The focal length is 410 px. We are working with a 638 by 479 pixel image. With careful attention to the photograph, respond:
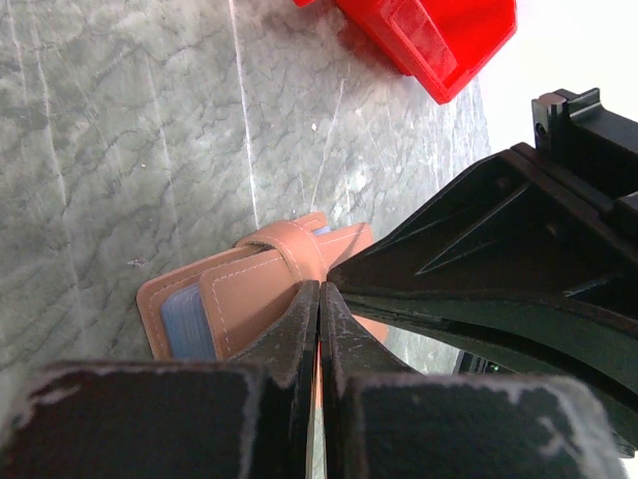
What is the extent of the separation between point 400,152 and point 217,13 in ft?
0.560

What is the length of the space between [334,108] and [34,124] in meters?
0.151

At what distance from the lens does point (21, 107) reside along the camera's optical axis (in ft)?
0.336

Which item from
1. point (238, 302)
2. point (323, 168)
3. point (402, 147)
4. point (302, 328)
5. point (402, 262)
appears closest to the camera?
point (302, 328)

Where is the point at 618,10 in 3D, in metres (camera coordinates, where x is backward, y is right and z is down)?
(-0.439, 0.330, -0.251)

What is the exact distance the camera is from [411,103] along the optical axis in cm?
31.7

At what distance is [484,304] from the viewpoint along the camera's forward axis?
112mm

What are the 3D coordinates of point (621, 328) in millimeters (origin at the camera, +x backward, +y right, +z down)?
(-84, 64, 19)

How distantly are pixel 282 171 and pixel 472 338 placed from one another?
0.107 metres

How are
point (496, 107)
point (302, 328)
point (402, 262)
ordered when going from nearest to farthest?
point (302, 328)
point (402, 262)
point (496, 107)

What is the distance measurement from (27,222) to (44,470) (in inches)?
3.68

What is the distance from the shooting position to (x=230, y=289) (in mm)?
122

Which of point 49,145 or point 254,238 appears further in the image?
point 254,238

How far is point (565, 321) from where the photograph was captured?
9.5cm

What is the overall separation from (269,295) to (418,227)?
61mm

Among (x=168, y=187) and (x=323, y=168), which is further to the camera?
(x=323, y=168)

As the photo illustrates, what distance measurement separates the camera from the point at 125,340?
12.1cm

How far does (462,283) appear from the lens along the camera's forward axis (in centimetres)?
12.6

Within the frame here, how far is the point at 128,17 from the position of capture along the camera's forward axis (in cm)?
12.7

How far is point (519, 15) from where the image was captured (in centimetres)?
48.4

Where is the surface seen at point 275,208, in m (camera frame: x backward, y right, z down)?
(-0.179, -0.019, -0.014)

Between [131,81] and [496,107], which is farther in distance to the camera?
[496,107]

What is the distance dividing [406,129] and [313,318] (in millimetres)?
234
